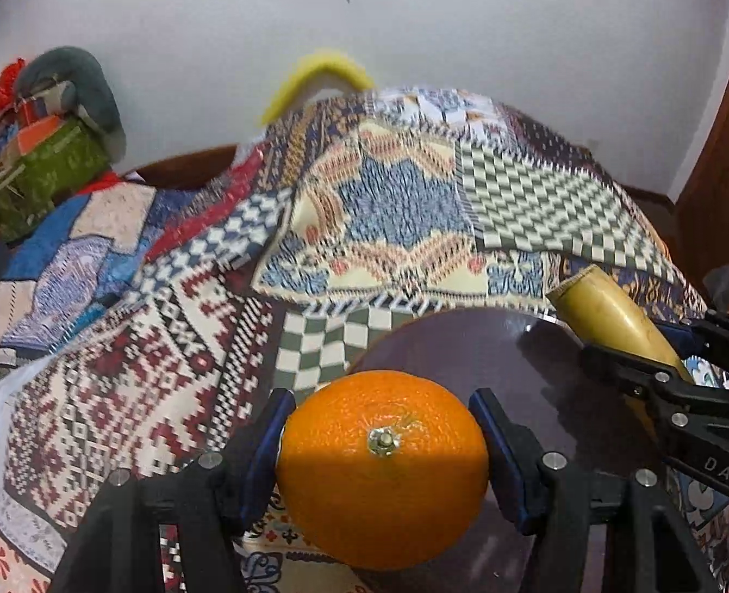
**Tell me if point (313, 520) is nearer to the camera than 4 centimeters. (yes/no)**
No.

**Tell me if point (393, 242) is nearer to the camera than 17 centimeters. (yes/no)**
No.

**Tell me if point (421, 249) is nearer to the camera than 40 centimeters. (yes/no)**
Yes.

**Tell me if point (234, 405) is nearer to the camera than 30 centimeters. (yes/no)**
Yes.

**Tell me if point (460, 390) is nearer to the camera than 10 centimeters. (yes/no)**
No.

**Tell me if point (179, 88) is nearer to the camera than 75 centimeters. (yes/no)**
No.

